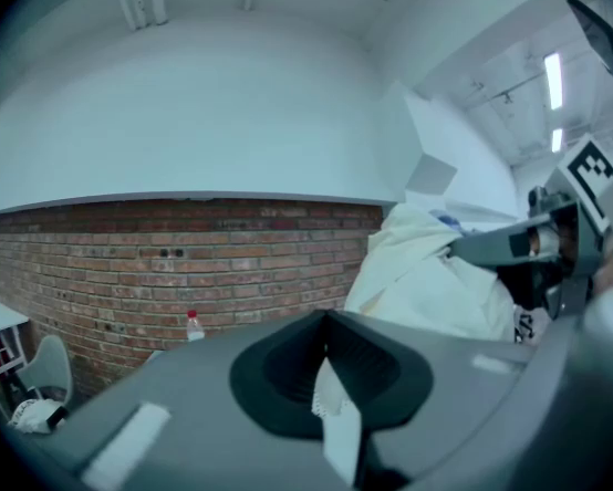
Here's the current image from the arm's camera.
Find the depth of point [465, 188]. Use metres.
1.089 metres.
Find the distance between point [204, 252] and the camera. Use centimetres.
66.2 centimetres.
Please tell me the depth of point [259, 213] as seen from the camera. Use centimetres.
73.6 centimetres.
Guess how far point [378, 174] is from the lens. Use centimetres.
78.7 centimetres.
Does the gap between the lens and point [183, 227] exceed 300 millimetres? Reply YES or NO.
YES.
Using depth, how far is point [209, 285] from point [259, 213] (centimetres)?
38.1 centimetres.
